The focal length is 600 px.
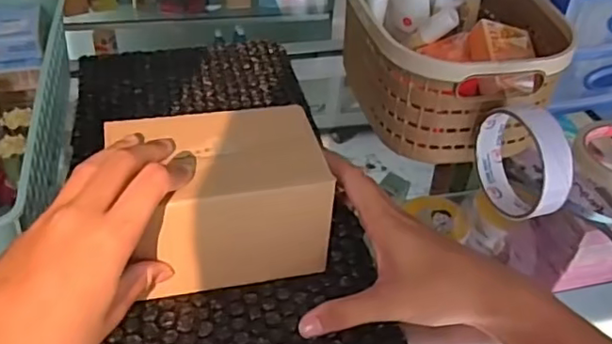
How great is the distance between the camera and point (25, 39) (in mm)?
471

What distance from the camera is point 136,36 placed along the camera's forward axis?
1878mm

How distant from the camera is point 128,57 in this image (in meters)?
0.588

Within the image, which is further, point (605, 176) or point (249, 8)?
point (249, 8)

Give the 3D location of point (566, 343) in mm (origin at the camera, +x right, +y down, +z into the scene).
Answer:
(136, 90, 316)

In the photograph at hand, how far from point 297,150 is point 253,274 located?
0.085 metres

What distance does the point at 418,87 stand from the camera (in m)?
0.451

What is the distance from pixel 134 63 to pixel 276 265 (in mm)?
290

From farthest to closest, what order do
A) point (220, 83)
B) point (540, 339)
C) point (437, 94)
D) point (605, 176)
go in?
1. point (220, 83)
2. point (605, 176)
3. point (437, 94)
4. point (540, 339)

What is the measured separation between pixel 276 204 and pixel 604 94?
37.1 cm

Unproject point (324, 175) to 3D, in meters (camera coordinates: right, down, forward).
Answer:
(0.011, 0.002, 0.361)

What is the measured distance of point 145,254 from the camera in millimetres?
351

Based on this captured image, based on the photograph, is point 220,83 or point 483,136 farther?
point 220,83

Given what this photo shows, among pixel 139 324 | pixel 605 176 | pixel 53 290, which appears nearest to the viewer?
pixel 53 290

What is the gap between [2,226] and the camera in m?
0.316

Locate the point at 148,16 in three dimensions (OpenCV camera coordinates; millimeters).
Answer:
(-476, -471, 1825)

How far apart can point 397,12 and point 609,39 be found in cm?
19.6

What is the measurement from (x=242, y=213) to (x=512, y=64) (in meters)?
0.231

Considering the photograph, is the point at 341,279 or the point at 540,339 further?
the point at 341,279

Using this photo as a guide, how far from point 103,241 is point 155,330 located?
9.8cm

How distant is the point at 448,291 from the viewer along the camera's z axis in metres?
0.347

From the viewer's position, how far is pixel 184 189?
0.339 meters

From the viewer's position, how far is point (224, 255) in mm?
373
